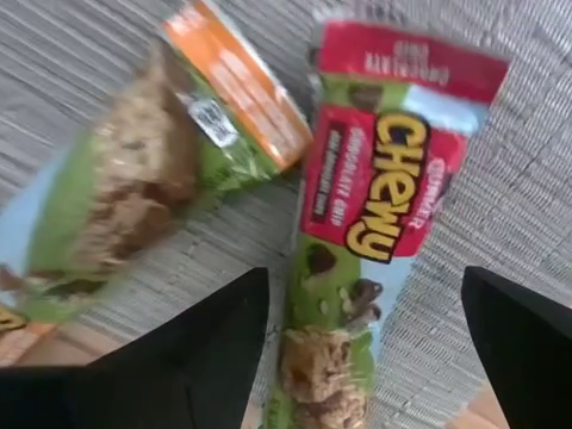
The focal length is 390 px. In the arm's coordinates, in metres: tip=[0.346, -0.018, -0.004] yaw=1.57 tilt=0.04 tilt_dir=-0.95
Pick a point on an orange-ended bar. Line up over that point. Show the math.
Orange-ended bar: at (138, 196)
Spot straight below the gripper: (367, 281)
Error right in the picture ≈ -0.055 m
Error up in the picture ≈ 0.028 m
Picture right, in the arm's axes = (cos(yaw), sin(yaw)) = (cos(1.57), sin(1.57)) = (0.001, 1.000)
Picture up, in the arm's axes = (-sin(yaw), cos(yaw)) = (-1.000, 0.001)
Move = error right · picture right + error up · picture up = -0.055 · (0.001, 1.000) + 0.028 · (-1.000, 0.001) = (-0.028, -0.055) m
Goal = tip + move = (0.346, -0.018) + (-0.028, -0.055) = (0.318, -0.073) m
Distance to move = √((-0.028)² + (-0.055)²) = 0.062 m
Already lined up (within 0.02 m)? 0.062 ≥ 0.02, so no
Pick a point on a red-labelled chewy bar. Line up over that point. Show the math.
Red-labelled chewy bar: at (362, 268)
Spot straight below the gripper: (367, 281)
Error right in the picture ≈ -0.002 m
Error up in the picture ≈ 0.012 m
Picture right, in the arm's axes = (cos(yaw), sin(yaw)) = (cos(1.57), sin(1.57)) = (0.001, 1.000)
Picture up, in the arm's axes = (-sin(yaw), cos(yaw)) = (-1.000, 0.001)
Move = error right · picture right + error up · picture up = -0.002 · (0.001, 1.000) + 0.012 · (-1.000, 0.001) = (-0.012, -0.002) m
Goal = tip + move = (0.346, -0.018) + (-0.012, -0.002) = (0.334, -0.020) m
Distance to move = √((-0.012)² + (-0.002)²) = 0.012 m
Already lined up (within 0.02 m)? 0.012 < 0.02, so yes
